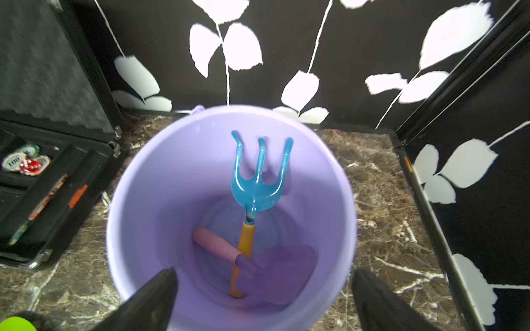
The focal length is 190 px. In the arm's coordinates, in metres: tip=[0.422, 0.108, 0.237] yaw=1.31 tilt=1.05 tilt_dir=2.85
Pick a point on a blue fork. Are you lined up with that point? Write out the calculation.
Blue fork: pixel (259, 177)
Going straight down, the gripper lands at: (255, 293)
Gap right in the picture ≈ -0.001 m
Gap up in the picture ≈ 0.119 m
Picture right, in the arm's axes = (cos(yaw), sin(yaw)) = (cos(1.31), sin(1.31)) = (0.258, 0.966)
Picture up, in the arm's axes = (-sin(yaw), cos(yaw)) = (-0.966, 0.258)
Move = gap right × picture right + gap up × picture up = -0.001 × (0.258, 0.966) + 0.119 × (-0.966, 0.258) = (-0.115, 0.030) m
Goal = tip + move = (0.422, 0.108) + (-0.115, 0.030) = (0.307, 0.138) m
Length of the move = √((-0.115)² + 0.030²) = 0.119 m
Lined up (within 0.02 m)? 0.119 ≥ 0.02, so no
